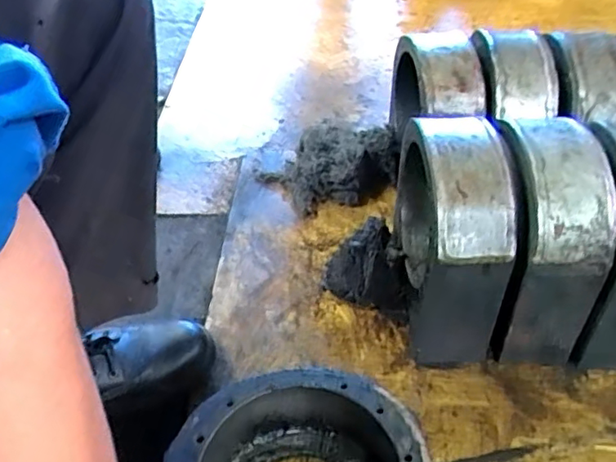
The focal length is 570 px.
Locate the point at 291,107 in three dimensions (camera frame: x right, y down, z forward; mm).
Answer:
(-35, -259, 1189)

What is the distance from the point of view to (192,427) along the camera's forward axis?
50.7 centimetres

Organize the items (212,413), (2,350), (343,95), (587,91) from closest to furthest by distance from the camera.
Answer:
(2,350), (212,413), (587,91), (343,95)

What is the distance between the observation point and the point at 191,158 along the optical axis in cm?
105.3

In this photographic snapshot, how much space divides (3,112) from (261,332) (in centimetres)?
54.6

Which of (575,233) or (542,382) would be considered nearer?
(575,233)

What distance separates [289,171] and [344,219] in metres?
0.138

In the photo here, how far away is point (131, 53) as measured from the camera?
407 millimetres

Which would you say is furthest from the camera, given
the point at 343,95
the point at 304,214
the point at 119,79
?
the point at 343,95

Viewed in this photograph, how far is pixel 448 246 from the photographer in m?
0.562

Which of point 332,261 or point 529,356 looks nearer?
point 529,356

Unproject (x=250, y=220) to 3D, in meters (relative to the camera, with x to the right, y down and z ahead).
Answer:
(-0.090, -0.016, 0.887)

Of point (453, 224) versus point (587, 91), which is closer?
point (453, 224)

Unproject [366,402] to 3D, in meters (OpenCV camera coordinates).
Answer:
(0.054, 0.158, 0.526)

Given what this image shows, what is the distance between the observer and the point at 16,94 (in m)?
0.216

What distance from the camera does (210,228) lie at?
88.6cm

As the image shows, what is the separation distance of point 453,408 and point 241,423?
0.809 feet

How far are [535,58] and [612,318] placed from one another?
14.55 inches

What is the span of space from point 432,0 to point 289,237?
969 mm

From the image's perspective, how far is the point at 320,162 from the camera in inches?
36.14

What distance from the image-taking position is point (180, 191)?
96.7cm

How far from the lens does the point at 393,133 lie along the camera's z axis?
894mm

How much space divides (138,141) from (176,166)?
576 millimetres
